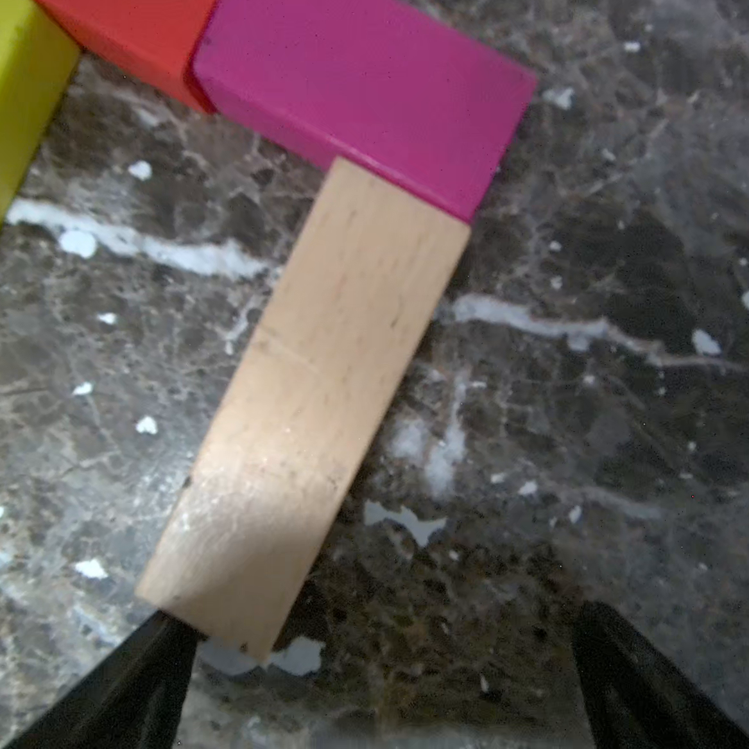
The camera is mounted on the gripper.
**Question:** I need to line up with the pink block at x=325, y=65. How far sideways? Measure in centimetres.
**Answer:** 1.1cm to the left, roughly.

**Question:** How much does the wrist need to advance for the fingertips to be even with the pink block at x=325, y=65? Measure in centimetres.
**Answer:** 3.4cm along the approach axis.

